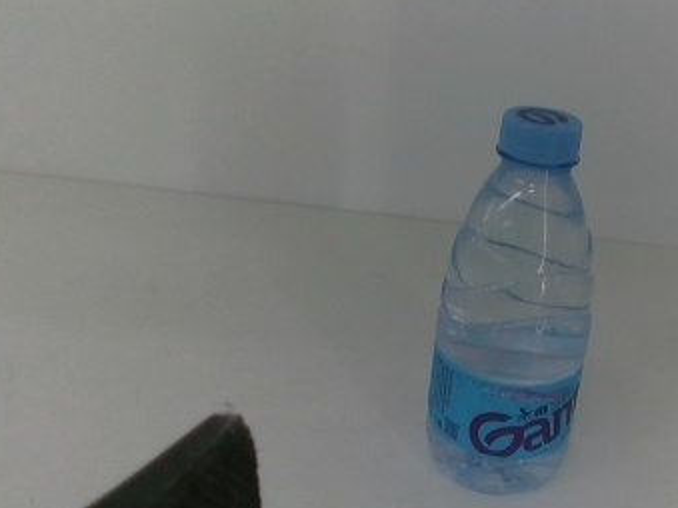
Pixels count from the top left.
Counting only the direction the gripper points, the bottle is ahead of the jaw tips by 22.3 centimeters.
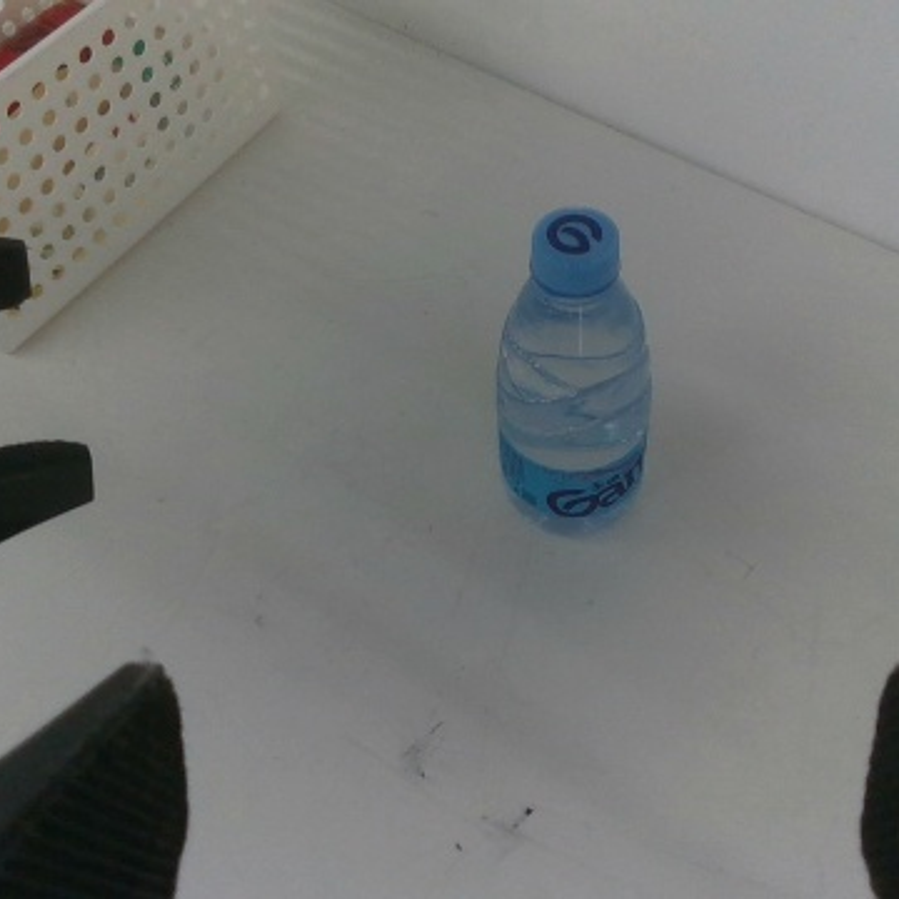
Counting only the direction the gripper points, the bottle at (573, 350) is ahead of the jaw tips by 30.8 centimeters.
